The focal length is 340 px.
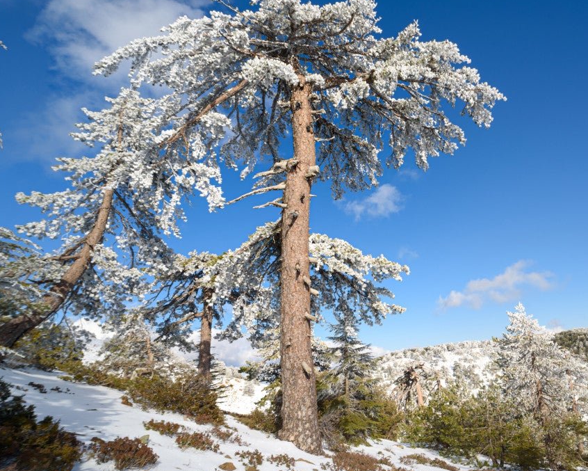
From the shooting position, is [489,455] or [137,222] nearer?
[137,222]

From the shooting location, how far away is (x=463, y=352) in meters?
59.0

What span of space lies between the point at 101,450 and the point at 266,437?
4.23m

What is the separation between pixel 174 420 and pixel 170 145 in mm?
6220

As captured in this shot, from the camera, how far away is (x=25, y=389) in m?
6.71

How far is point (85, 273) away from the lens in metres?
12.6

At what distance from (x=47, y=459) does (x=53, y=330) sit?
8.02 meters

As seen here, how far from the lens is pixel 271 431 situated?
929 cm

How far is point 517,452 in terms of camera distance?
48.8ft

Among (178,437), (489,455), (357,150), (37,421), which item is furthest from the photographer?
(489,455)

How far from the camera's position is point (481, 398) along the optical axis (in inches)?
734

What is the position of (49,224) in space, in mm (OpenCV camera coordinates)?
(-8660, -435, 12236)

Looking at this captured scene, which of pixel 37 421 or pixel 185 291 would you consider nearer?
pixel 37 421

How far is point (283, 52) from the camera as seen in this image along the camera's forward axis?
9.50 meters

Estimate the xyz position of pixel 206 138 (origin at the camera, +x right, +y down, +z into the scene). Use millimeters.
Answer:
(-2517, -2826, 9723)

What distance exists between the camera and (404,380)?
25087 mm

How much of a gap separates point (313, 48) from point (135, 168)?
573cm

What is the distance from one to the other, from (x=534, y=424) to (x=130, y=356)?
21871mm

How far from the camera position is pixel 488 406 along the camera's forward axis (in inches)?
652

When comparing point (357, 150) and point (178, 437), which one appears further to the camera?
point (357, 150)

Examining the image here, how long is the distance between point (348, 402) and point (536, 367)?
48.9 feet

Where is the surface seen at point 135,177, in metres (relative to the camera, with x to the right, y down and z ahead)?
(-3.57, -1.32, 7.67)

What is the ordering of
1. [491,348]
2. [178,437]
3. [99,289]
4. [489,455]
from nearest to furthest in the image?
[178,437] → [99,289] → [489,455] → [491,348]
